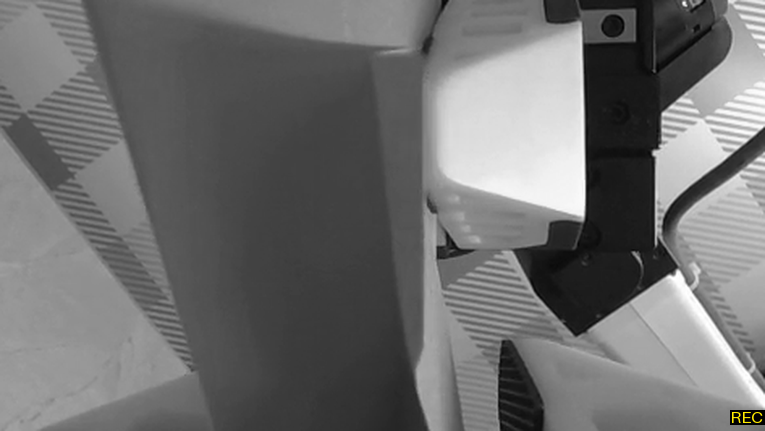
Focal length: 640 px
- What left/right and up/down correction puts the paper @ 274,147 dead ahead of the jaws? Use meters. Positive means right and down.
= (-0.012, -0.048)
